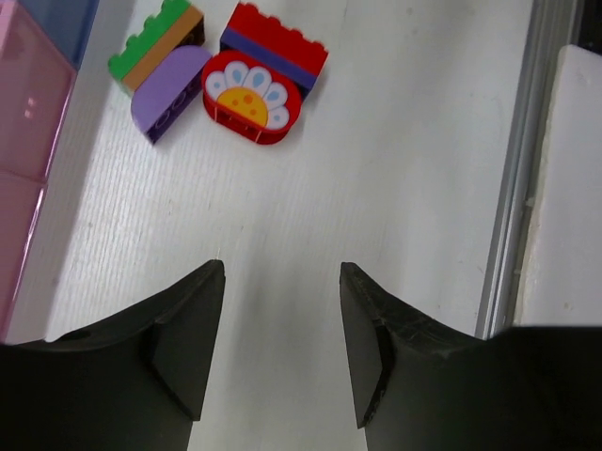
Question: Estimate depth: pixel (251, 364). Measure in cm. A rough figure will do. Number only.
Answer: 26

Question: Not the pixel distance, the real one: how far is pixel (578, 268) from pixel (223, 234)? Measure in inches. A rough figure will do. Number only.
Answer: 12

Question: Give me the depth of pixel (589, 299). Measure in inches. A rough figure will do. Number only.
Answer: 12

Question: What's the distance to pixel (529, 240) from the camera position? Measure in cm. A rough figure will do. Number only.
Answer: 30

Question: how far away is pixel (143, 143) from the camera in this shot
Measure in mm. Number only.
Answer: 243

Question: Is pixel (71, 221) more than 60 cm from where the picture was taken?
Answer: Nope.

